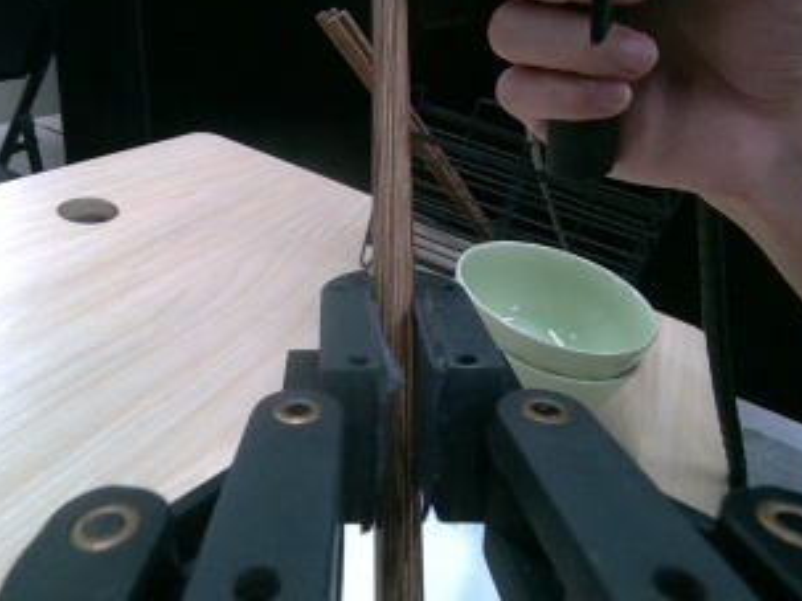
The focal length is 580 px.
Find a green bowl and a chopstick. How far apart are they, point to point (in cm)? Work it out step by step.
Green bowl: at (570, 316), depth: about 39.2 cm
Chopstick: at (334, 19), depth: about 37.7 cm
Difference in the image plane: about 25.4 cm
Depth difference = 39.2 - 37.7 = 1.5 cm
Straight-line distance = sqrt(difference in the image plane^2 + depth difference^2) = sqrt(25.4^2 + 1.5^2) = 25.4 cm
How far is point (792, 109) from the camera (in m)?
0.19
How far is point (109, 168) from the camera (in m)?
0.57
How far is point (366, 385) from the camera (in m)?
0.08
